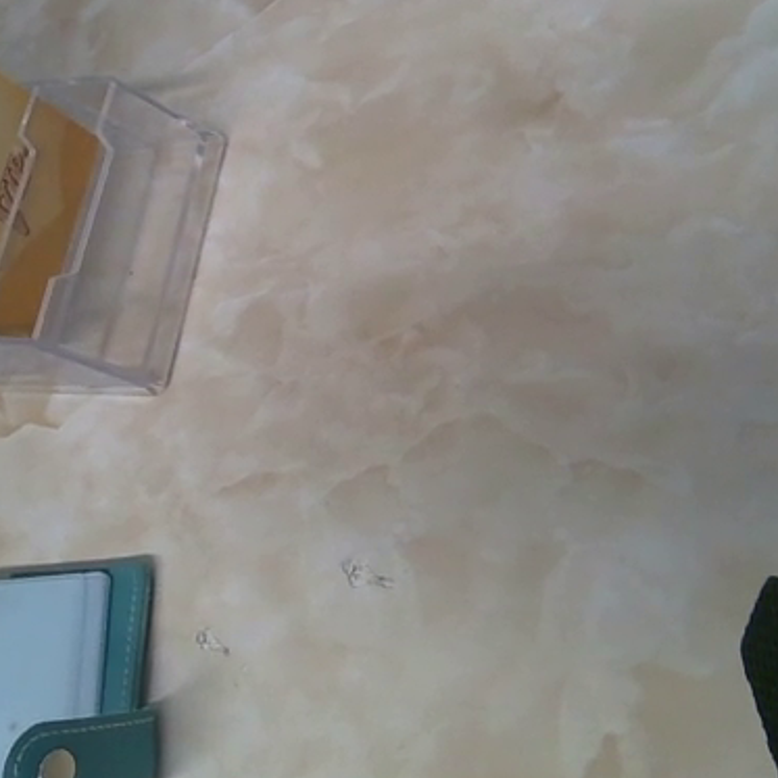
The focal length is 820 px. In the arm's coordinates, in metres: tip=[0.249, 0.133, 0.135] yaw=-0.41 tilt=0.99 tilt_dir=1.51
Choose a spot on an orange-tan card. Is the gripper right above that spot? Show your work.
Orange-tan card: pixel (11, 211)
Where the gripper would land: (590, 670)
Error right in the image ≈ -0.179 m
Error up in the image ≈ 0.157 m
Image right, in the arm's axes = (cos(yaw), sin(yaw)) = (cos(-0.41), sin(-0.41)) = (0.917, -0.399)
Image up, in the arm's axes = (-sin(yaw), cos(yaw)) = (0.399, 0.917)
Move = error right * image right + error up * image up = -0.179 * (0.917, -0.399) + 0.157 * (0.399, 0.917) = (-0.102, 0.215) m
Goal = tip + move = (0.249, 0.133) + (-0.102, 0.215) = (0.147, 0.348) m
Length of the move = sqrt((-0.102)^2 + 0.215^2) = 0.238 m
Lined up (within 0.02 m)? 0.238 >= 0.02, so no
